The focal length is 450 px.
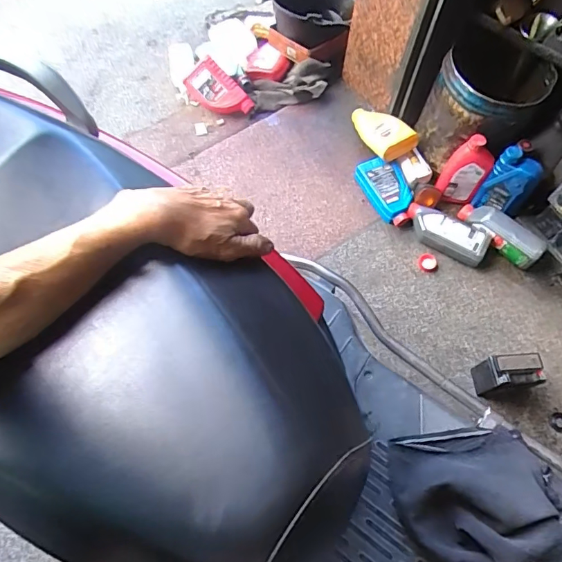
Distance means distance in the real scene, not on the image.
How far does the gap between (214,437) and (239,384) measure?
0.136ft

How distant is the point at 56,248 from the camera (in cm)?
34.8

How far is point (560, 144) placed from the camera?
117.7cm

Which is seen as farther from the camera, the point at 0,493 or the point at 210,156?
the point at 210,156

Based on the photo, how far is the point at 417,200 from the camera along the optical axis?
4.210 ft

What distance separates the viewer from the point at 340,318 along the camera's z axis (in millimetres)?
716

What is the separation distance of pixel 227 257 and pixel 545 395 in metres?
1.022

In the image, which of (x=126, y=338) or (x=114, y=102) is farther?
(x=114, y=102)

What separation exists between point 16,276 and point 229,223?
0.569 ft

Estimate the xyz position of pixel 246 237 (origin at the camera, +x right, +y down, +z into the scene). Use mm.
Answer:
(-32, -40, 416)

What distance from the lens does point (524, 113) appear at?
1082 mm

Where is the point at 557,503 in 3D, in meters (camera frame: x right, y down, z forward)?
(0.369, 0.297, 0.602)

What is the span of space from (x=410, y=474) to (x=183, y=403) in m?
0.422

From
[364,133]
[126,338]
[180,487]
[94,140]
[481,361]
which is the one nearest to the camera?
[180,487]

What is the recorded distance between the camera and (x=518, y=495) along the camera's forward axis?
1.890 ft

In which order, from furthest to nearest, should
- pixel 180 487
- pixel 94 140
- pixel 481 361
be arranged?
pixel 481 361
pixel 94 140
pixel 180 487

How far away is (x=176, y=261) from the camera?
386 mm

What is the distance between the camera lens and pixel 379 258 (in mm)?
1249

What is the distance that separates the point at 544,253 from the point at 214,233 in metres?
1.077

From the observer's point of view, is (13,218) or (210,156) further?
(210,156)

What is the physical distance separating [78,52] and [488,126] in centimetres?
128.1

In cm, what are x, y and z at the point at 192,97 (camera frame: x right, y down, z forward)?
(-28.8, -59.5, 145.9)

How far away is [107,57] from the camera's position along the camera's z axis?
4.955 ft
